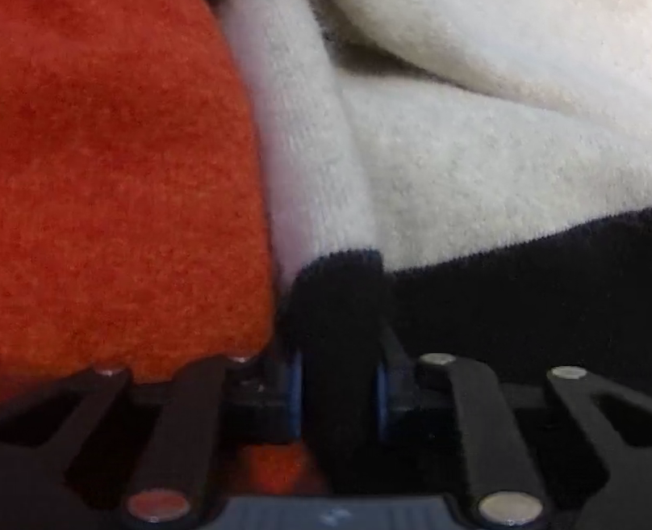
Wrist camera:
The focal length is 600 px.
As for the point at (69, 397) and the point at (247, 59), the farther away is the point at (247, 59).
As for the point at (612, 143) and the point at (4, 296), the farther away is the point at (612, 143).
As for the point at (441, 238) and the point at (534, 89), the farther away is the point at (534, 89).
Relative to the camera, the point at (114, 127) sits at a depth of 11.1 cm.
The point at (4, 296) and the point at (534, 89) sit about 19.0 cm from each other.
